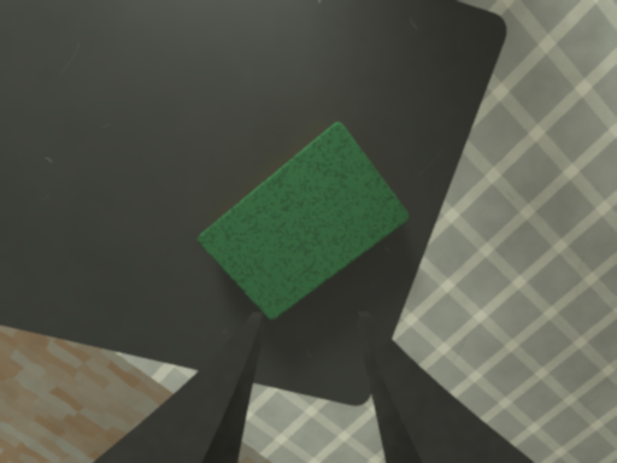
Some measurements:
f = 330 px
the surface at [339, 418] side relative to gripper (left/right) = right
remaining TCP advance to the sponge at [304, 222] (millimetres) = 78
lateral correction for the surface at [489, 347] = right
